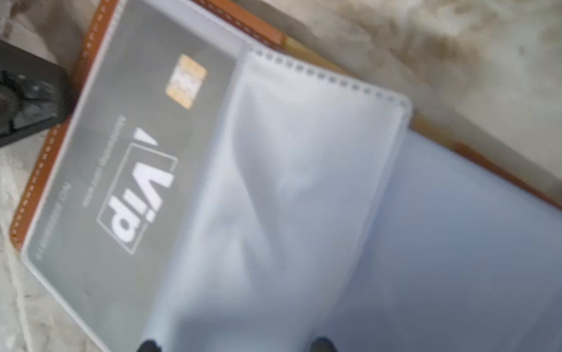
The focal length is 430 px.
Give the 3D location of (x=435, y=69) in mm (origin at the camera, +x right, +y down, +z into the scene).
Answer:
(34, -23, 98)

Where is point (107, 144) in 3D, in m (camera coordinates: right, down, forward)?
(-0.050, -0.008, 0.118)

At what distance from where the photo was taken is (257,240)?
10.1 centimetres

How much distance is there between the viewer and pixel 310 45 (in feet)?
0.35

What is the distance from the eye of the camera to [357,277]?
0.10m

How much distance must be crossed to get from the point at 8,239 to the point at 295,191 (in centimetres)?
11.5

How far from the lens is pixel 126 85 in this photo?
0.373ft

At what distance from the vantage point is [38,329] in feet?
0.49

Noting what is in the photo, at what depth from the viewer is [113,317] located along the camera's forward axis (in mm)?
124

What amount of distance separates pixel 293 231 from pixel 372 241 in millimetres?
17

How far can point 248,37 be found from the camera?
102 mm

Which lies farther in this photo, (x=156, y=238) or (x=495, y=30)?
(x=156, y=238)

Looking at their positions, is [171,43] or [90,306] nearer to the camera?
[171,43]

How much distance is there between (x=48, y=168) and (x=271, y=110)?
0.261 feet

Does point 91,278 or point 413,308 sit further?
point 91,278

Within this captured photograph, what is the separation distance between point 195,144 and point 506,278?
72mm

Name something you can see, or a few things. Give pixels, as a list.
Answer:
- clear sleeve [283, 204]

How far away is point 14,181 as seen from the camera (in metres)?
0.14
